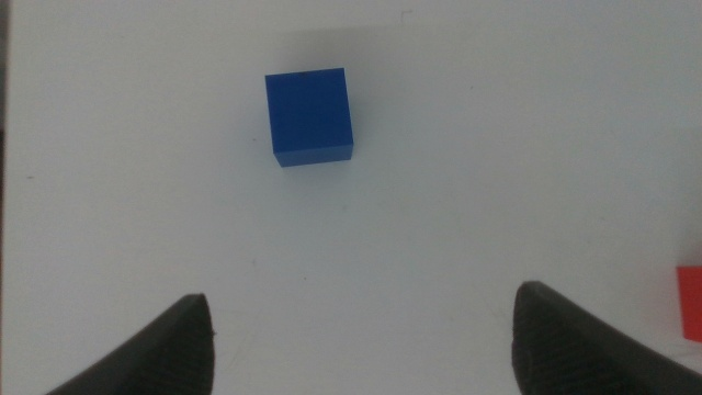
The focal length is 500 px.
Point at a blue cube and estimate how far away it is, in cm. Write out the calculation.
Pixel: (308, 99)
Endpoints: (270, 121), (349, 112)
Size in pixels = √((349 - 270)² + (121 - 112)²) = 80 px
Actual size ≈ 4.9 cm
Depth = focal length · actual size / size in pixels = 500 · 4.9 / 80 = 30.6 cm
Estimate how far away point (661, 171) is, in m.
0.366
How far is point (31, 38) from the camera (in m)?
0.364
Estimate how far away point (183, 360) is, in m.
0.100
